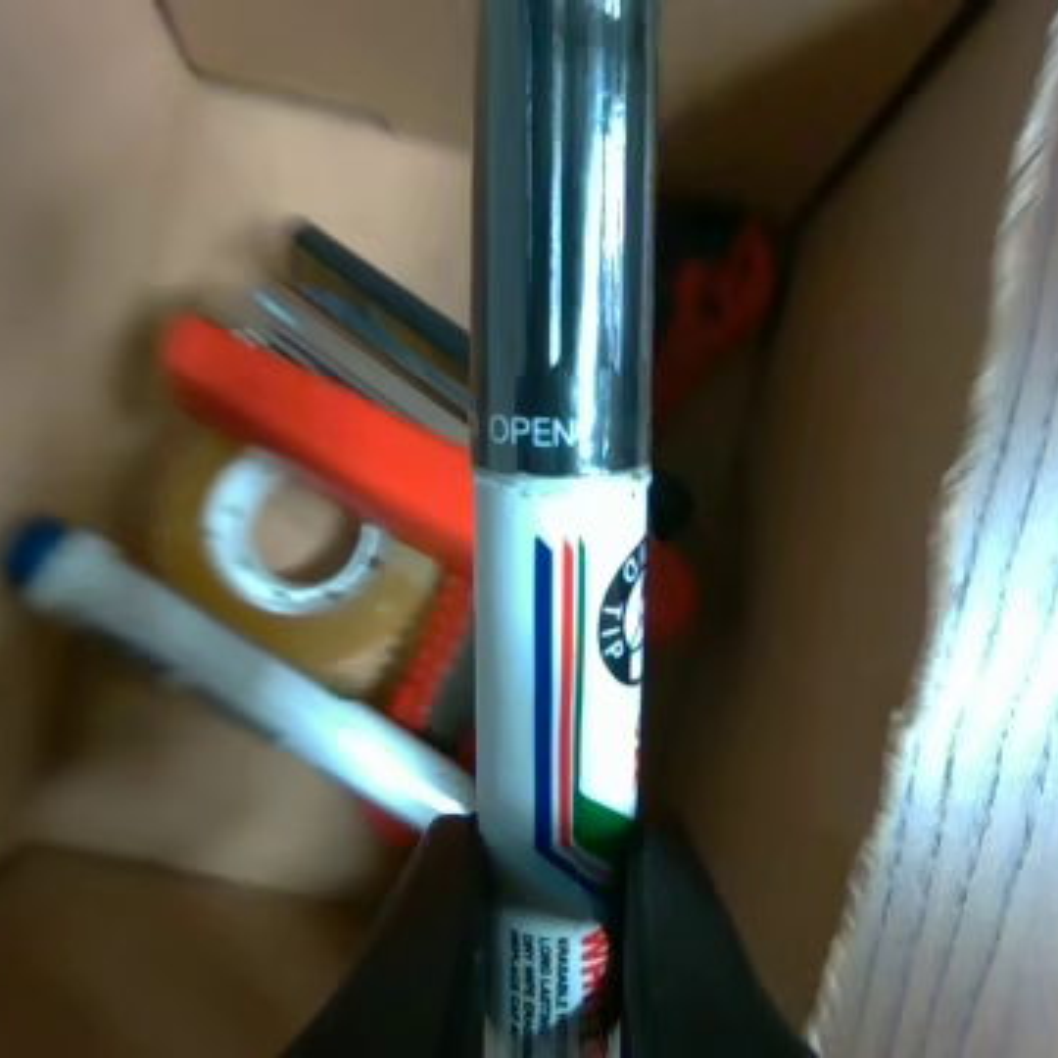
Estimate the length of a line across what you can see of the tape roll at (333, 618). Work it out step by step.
Real size ≈ 5.9 cm
Edges: (162, 486), (404, 636)
Size in the image = √((404 − 162)² + (636 − 486)²) = 285 px
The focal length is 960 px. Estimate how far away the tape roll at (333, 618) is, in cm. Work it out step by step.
Distance from the camera = focal length × real size ÷ size in the image = 960 × 5.9 ÷ 285 = 19.9 cm
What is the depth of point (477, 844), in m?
0.084
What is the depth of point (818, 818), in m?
0.128
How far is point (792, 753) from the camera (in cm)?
14.4
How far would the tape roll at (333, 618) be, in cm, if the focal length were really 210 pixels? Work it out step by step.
Distance from the camera = focal length × real size ÷ size in the image = 210 × 5.9 ÷ 285 = 4.3 cm
